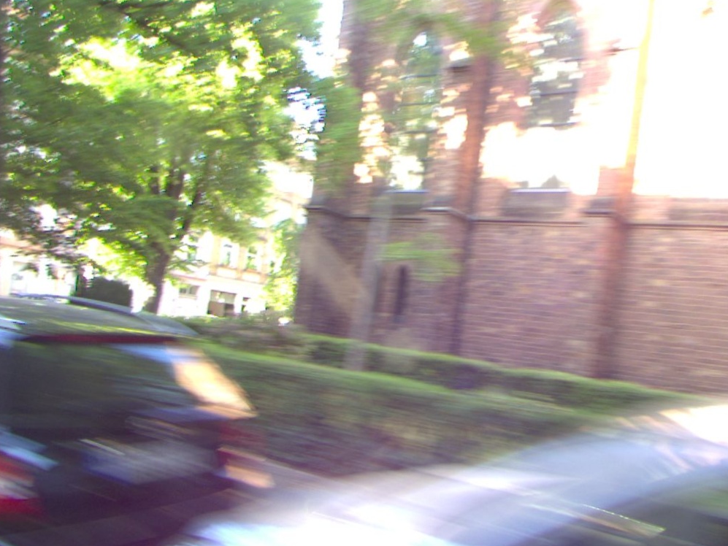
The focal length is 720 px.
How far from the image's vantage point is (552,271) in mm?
19218

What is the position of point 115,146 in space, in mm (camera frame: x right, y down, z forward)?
(-7414, -3641, 24316)

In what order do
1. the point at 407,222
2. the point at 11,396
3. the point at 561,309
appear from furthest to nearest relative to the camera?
the point at 407,222 > the point at 561,309 > the point at 11,396

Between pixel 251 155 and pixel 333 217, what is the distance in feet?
27.3

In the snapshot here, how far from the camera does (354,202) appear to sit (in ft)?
80.1

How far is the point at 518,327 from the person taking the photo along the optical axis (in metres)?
19.7

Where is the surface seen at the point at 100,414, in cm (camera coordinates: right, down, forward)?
(-119, 63, 351)

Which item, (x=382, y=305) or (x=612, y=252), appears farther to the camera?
(x=382, y=305)

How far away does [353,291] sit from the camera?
23.9m

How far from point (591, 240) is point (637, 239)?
1.41 metres

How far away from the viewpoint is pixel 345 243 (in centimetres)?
2434

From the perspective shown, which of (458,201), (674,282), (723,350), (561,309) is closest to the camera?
(723,350)

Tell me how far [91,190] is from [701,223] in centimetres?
1587

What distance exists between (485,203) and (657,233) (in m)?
5.32

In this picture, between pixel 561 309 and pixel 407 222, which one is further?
pixel 407 222

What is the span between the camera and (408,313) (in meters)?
22.3

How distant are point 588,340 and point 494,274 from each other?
4162 millimetres

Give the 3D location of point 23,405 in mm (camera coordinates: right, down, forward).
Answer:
(-1465, 570, 3404)

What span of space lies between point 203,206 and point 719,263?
28.7m

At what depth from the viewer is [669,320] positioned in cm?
1687

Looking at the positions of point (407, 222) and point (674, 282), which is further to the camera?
point (407, 222)

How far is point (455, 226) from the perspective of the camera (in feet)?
67.8

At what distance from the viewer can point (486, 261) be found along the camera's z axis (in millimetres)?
20671
